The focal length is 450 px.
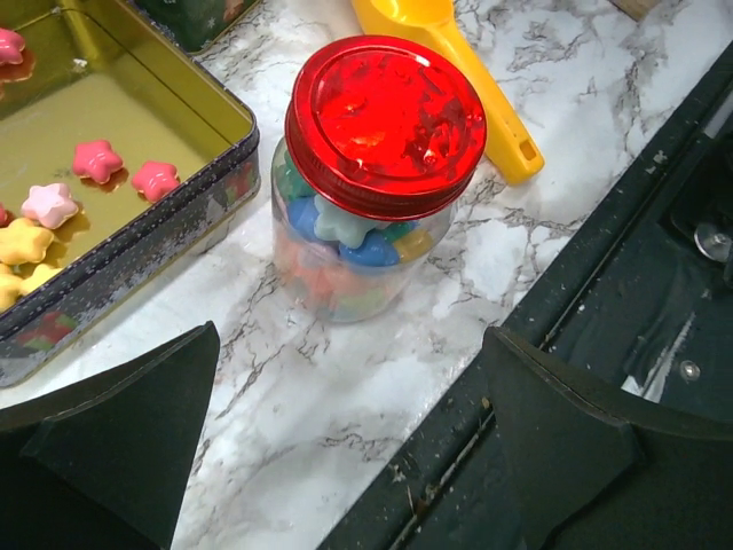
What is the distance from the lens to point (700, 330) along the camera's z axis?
0.939ft

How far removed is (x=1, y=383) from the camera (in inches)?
7.71

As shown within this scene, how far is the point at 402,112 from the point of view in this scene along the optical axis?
0.139 m

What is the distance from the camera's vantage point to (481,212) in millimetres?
288

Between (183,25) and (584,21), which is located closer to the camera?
(183,25)

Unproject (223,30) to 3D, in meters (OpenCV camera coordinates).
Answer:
(-0.097, -0.166, 0.295)

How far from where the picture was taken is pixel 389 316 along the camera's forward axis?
251 millimetres

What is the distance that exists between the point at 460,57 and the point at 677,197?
0.621ft

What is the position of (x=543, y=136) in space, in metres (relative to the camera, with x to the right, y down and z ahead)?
(0.125, -0.103, 0.321)

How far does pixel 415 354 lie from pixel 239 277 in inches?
4.10

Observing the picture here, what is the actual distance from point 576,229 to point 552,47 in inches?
6.44

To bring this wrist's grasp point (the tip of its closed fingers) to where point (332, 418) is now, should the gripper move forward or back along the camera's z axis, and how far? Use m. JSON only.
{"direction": "forward", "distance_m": 0.078}

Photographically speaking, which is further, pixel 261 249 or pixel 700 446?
pixel 261 249

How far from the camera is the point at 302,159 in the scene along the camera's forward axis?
13.3 centimetres

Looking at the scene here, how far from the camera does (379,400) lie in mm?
235

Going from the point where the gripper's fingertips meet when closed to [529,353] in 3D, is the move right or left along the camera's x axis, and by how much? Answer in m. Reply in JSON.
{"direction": "right", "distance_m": 0.048}

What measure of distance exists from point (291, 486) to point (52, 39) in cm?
28.9

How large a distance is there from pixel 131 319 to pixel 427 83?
0.181m

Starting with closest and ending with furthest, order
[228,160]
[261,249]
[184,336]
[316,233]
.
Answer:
[184,336], [316,233], [228,160], [261,249]

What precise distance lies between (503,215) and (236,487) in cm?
21.9

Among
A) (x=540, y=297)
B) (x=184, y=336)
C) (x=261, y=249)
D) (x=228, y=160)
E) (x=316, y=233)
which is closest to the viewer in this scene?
(x=184, y=336)

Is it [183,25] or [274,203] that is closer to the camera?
[274,203]

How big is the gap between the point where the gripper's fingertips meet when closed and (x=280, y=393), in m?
0.095

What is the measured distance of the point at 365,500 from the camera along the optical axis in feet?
0.723

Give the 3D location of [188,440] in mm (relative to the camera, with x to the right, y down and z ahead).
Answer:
(-51, 45, 124)

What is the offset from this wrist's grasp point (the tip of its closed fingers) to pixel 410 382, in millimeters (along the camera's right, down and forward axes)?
(28, 36, 93)

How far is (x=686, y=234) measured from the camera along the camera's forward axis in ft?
1.010
